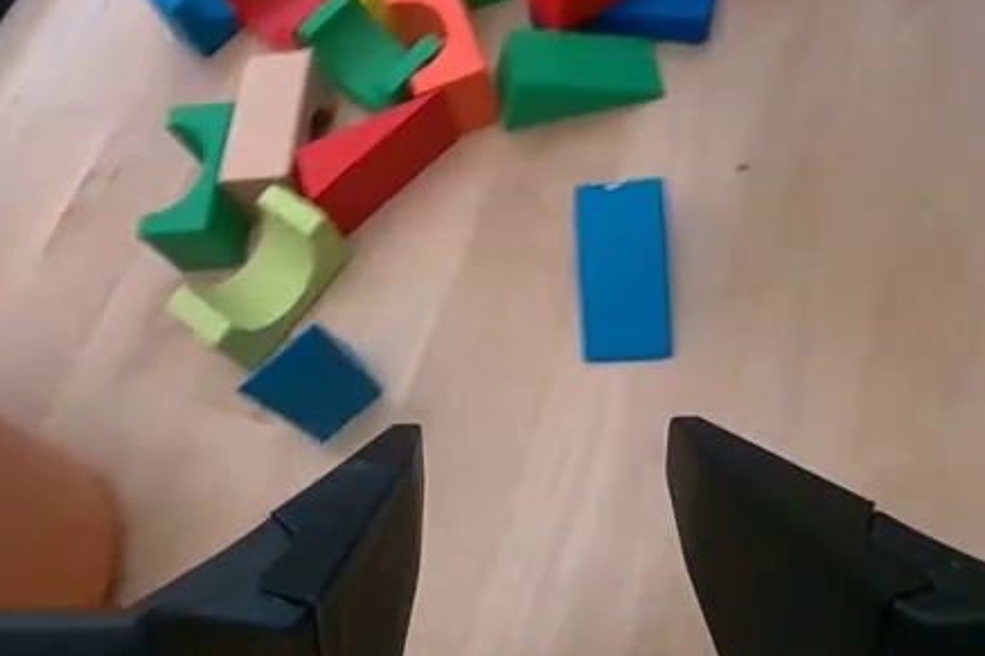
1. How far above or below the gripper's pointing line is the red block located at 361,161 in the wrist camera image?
up 2.4 cm
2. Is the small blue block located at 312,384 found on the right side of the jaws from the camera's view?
no
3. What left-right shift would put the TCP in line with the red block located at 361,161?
left 5.1 cm
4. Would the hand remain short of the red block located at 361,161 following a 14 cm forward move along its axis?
yes
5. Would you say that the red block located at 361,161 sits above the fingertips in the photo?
yes
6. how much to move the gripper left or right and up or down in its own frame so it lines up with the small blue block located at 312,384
left 6.0 cm / down 3.7 cm
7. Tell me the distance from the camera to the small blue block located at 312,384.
23.0 cm
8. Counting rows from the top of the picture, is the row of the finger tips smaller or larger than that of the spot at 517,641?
smaller
